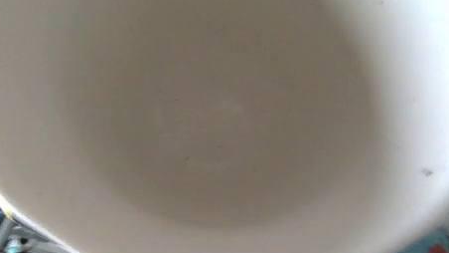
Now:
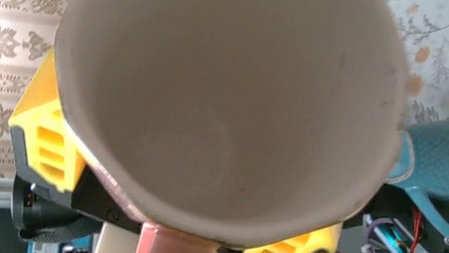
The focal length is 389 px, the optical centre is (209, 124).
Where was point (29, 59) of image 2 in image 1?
hidden
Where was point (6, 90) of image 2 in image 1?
out of view
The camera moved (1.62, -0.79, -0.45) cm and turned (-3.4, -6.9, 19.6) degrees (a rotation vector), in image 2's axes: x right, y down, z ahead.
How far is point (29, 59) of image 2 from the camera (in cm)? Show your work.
In image 1: hidden, so can't triangulate
Depth by eye ≈ 63.8 cm
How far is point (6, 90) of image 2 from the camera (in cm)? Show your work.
In image 1: out of view, so can't triangulate
Depth by eye ≈ 65.2 cm
